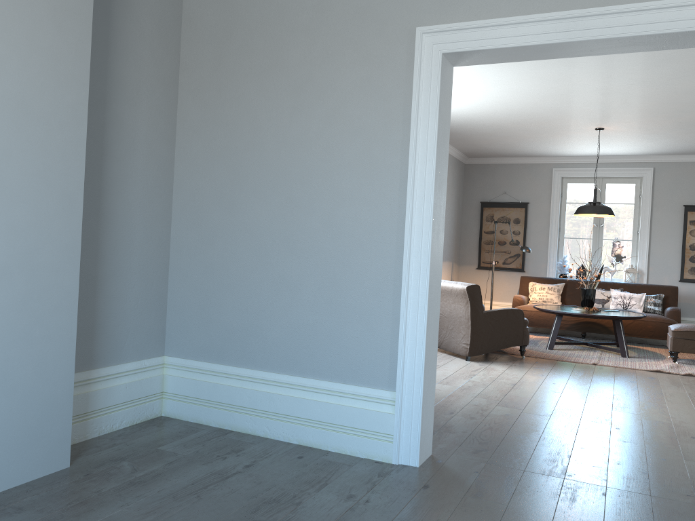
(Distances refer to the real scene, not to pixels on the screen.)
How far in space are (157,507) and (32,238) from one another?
4.01 ft

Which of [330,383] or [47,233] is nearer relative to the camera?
[47,233]

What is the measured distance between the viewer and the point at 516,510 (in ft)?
8.37

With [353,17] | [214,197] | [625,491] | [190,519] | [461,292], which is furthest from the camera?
[461,292]

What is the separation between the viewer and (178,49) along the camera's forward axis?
3674 millimetres

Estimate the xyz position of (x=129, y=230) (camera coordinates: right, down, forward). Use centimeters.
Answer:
(-123, -14, 339)

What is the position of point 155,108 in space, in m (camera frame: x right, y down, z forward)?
(-1.12, -0.87, 3.53)

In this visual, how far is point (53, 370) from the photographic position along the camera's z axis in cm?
265

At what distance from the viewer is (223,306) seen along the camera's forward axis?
3529 millimetres

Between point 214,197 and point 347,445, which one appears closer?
point 347,445

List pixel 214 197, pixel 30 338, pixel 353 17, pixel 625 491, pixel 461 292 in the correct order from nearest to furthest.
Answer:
pixel 30 338
pixel 625 491
pixel 353 17
pixel 214 197
pixel 461 292

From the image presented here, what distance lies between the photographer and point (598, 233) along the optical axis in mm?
9394

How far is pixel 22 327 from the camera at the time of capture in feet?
8.21

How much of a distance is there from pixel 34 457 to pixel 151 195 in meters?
1.56

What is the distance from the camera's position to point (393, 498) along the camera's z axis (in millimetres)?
2602

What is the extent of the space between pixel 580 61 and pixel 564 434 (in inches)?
121

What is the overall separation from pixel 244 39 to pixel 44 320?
192 centimetres

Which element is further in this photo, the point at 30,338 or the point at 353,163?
the point at 353,163

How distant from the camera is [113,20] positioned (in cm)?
320

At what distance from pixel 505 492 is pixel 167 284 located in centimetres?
225

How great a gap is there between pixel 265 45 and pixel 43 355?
2.02m

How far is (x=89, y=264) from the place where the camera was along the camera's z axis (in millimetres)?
3153

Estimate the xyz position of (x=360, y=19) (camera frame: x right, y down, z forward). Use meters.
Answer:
(0.07, -1.26, 3.19)
